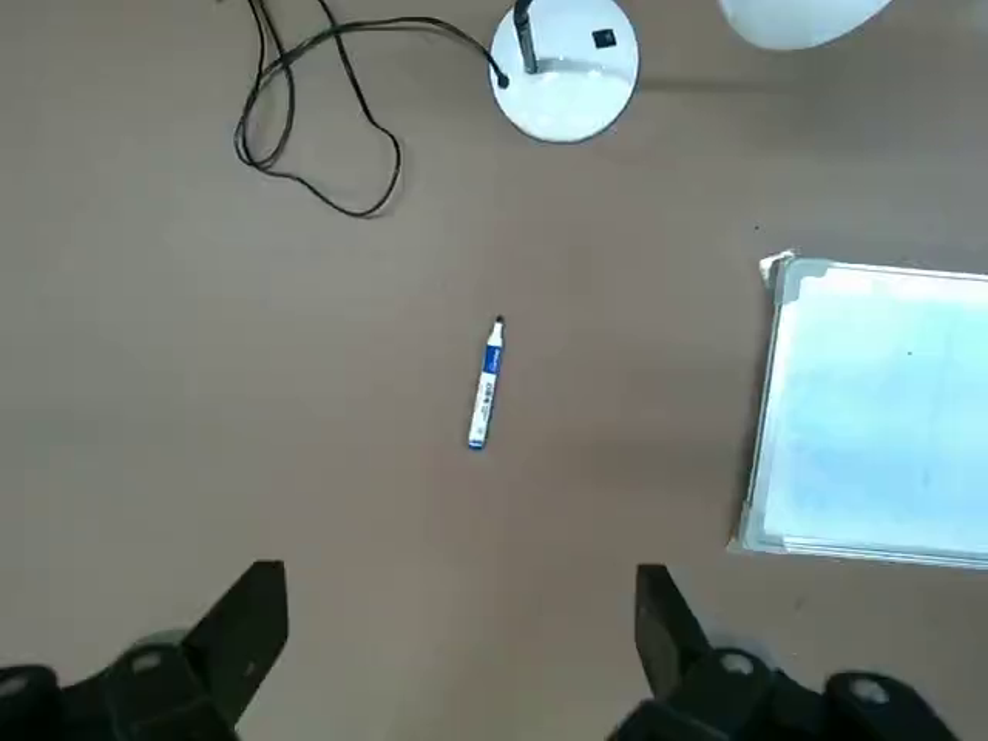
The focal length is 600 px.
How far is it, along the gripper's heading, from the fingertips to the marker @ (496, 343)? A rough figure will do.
18 inches
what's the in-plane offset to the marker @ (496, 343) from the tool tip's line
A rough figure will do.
Right 0 inches / up 1 inch
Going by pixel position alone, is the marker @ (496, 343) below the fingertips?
No
